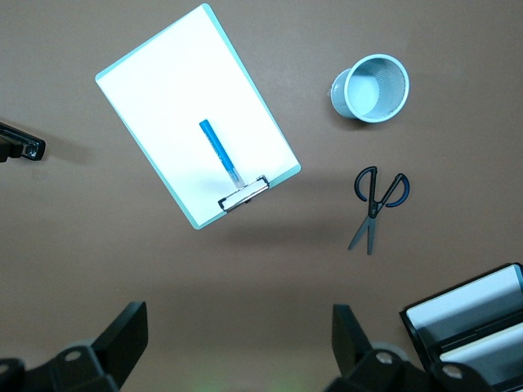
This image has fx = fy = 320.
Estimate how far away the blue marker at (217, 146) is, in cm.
53.6
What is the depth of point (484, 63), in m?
0.513
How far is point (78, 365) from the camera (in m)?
0.101
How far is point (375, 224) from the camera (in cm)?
57.6
